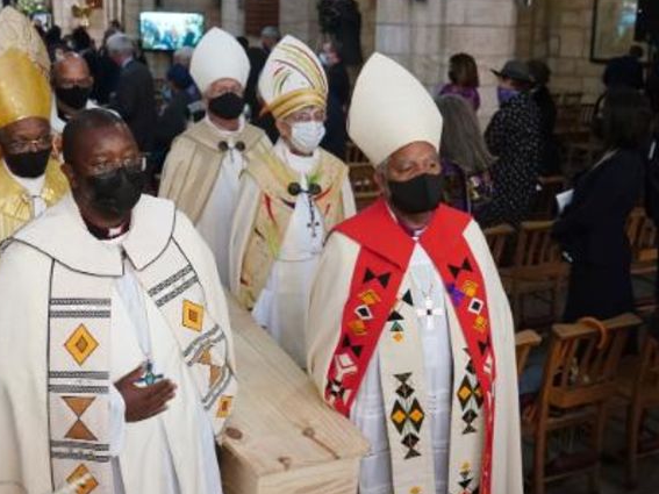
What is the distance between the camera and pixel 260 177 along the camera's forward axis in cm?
466

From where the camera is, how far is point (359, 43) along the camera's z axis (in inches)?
669

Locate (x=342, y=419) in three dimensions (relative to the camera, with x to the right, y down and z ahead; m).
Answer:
(0.04, 0.55, 3.04)

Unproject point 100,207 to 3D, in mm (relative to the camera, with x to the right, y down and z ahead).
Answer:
(-641, -111, 2654)

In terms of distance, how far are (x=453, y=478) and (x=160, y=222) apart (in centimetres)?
134

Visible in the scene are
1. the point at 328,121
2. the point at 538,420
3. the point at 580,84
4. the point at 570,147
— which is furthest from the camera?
the point at 580,84

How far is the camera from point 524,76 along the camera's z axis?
22.9 feet

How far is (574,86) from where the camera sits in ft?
56.2

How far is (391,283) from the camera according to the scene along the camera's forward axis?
10.3 ft

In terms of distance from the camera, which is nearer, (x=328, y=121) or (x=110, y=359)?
(x=110, y=359)

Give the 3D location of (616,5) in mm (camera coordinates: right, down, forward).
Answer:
(4678, -3945, 15757)

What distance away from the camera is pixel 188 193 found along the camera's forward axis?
5.35m

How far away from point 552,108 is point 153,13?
8.82 meters

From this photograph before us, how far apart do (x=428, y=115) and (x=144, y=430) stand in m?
1.41

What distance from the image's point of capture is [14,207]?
3.69 m

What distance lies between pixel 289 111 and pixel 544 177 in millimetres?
4874

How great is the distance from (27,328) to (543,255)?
4.63m

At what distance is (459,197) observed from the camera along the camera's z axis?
20.0 feet

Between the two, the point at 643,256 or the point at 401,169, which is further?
the point at 643,256

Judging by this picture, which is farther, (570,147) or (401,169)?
(570,147)

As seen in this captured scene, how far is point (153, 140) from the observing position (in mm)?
9355

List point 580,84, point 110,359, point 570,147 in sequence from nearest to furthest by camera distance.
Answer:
1. point 110,359
2. point 570,147
3. point 580,84

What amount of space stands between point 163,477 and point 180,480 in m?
0.05
